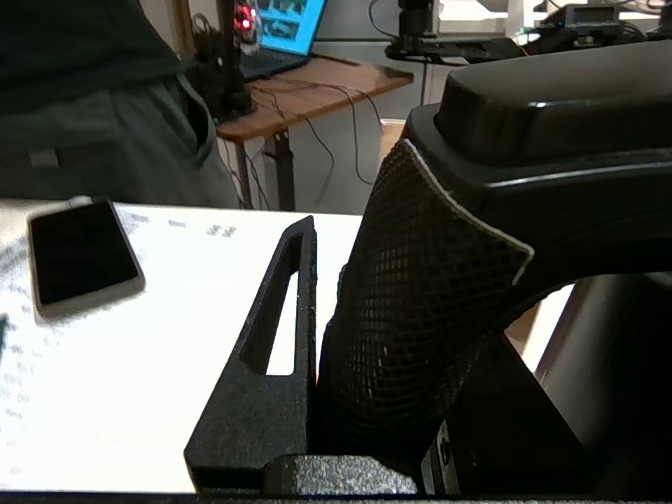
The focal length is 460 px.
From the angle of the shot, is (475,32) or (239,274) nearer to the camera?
(239,274)

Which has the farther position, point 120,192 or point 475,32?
point 475,32

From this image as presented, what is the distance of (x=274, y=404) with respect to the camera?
7.6 centimetres

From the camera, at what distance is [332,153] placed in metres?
1.501

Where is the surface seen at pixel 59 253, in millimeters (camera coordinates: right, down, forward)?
(-239, 1, 384)

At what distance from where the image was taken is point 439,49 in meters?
1.137

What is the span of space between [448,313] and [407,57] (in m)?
1.232

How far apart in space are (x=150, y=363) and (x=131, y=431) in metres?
0.052

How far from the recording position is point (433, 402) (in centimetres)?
6.8

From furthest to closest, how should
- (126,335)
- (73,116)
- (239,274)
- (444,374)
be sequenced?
(73,116), (239,274), (126,335), (444,374)

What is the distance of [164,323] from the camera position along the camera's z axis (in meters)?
0.334

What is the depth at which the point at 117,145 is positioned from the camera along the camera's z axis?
481mm

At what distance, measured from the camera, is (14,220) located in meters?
0.443

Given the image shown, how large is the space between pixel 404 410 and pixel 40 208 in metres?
0.512

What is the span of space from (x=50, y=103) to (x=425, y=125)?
511mm

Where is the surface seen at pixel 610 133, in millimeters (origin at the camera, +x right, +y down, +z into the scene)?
(29, -12, 48)

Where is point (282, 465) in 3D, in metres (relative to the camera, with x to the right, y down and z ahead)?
(-0.008, 0.030, 0.064)

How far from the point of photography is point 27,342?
0.314 meters

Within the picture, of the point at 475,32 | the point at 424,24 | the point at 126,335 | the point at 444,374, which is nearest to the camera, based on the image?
the point at 444,374

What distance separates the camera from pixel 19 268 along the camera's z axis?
1.254 feet

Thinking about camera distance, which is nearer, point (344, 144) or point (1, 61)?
point (1, 61)

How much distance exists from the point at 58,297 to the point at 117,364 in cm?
8.4

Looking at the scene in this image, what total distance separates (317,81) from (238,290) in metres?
0.778
